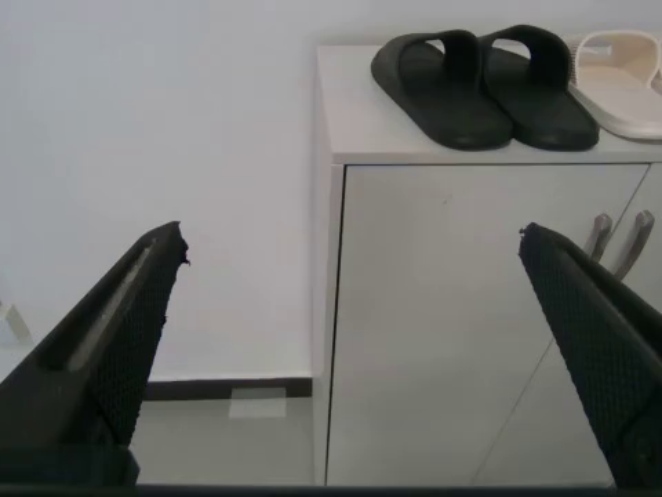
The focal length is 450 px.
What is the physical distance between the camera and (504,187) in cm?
29.0

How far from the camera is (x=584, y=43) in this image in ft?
1.149

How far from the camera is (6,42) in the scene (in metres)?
0.409

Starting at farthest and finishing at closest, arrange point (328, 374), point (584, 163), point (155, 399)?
point (155, 399), point (328, 374), point (584, 163)

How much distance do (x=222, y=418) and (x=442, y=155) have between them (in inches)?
25.31

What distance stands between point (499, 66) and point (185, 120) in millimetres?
310

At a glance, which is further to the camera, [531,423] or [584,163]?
[531,423]

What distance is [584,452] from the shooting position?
0.578m

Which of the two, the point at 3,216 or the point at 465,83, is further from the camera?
the point at 3,216

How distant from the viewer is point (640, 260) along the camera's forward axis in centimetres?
35.1

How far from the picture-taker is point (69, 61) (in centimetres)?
42.5

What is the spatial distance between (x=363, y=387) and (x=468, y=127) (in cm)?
25.9

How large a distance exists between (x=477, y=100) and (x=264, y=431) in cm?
63.3

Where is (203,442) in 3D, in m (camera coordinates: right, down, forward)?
(-0.211, 0.318, 0.724)

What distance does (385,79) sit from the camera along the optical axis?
328mm

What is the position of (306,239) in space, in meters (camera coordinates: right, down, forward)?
(-0.033, -0.011, 0.576)

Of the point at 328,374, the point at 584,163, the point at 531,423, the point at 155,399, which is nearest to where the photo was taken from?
the point at 584,163

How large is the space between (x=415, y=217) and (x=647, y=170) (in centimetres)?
15.5

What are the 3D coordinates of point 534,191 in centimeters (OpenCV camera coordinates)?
(13.2, -3.7, 29.6)

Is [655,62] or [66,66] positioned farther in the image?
[66,66]

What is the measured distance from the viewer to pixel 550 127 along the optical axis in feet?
0.916

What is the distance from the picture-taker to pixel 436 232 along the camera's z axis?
0.307m

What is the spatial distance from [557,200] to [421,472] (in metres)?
0.432
